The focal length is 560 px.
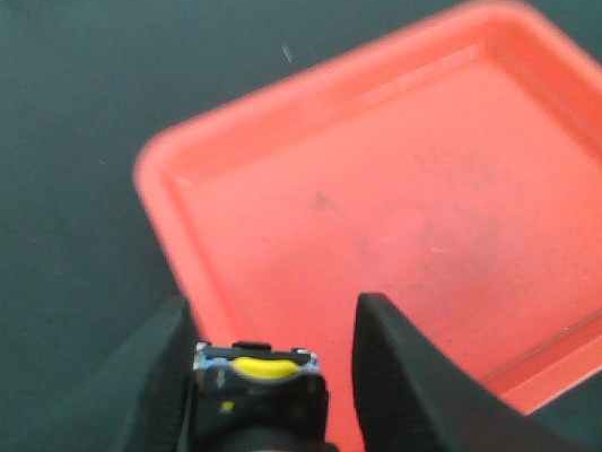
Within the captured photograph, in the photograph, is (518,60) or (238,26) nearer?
(518,60)

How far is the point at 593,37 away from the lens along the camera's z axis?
48.5cm

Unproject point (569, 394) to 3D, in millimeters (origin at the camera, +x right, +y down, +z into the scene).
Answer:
(154, 97, 338)

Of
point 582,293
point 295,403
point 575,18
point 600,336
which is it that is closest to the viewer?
point 295,403

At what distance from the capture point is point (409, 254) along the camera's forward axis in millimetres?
383

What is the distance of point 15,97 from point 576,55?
449 millimetres

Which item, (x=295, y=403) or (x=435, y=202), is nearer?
(x=295, y=403)

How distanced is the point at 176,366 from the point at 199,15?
1.581 ft

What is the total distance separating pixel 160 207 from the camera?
38.0 centimetres

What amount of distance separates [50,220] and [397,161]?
262 millimetres

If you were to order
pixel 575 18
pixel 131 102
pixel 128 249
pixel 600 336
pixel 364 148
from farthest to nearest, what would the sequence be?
pixel 575 18
pixel 131 102
pixel 364 148
pixel 128 249
pixel 600 336

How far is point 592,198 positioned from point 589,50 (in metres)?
0.15

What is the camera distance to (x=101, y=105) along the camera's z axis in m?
0.46

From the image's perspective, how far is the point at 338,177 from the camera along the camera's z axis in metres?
0.42

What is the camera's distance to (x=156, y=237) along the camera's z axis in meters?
0.40

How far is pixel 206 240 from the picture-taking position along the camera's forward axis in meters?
0.39

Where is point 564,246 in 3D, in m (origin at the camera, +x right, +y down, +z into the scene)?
(0.174, 0.013, 0.383)

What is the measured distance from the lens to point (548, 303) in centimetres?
36.3

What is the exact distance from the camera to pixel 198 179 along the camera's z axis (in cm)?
41.4

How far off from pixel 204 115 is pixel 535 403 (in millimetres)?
309

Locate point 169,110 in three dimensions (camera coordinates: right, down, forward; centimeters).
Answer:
(-10.9, -9.6, 45.6)

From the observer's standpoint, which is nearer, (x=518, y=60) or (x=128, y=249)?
(x=128, y=249)

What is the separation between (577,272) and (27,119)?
431 mm
